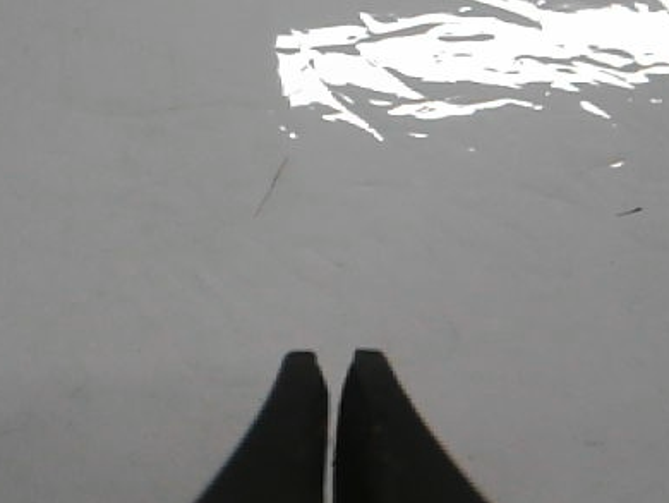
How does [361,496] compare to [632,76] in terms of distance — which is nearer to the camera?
[361,496]

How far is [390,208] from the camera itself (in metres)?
0.217

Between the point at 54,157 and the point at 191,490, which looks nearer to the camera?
the point at 191,490

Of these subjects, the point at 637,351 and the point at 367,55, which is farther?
the point at 367,55

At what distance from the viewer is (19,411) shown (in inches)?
7.86

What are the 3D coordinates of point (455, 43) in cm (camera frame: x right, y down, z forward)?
(3.4, -5.8, 23.1)

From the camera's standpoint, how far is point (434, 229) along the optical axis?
21.6cm

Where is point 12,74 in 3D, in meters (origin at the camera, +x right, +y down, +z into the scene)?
(-0.086, -0.047, 0.225)

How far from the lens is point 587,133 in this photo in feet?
0.736

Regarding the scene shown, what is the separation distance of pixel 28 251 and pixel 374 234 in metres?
0.086

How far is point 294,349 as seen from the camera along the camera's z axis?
0.206 metres

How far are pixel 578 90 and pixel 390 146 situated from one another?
0.055 metres

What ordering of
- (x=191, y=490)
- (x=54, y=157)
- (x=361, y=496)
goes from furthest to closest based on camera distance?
(x=54, y=157)
(x=191, y=490)
(x=361, y=496)

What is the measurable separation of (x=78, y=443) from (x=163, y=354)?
0.027 m

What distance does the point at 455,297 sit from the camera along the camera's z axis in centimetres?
21.0

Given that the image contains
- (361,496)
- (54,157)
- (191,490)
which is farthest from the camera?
(54,157)

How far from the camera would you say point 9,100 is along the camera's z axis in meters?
0.223

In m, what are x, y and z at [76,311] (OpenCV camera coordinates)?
(-0.062, 0.014, 0.207)

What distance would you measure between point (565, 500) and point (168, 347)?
97mm

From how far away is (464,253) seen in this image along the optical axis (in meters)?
0.214

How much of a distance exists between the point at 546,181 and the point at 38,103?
0.135 metres

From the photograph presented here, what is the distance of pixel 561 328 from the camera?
0.686ft

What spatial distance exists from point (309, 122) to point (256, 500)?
0.507 feet
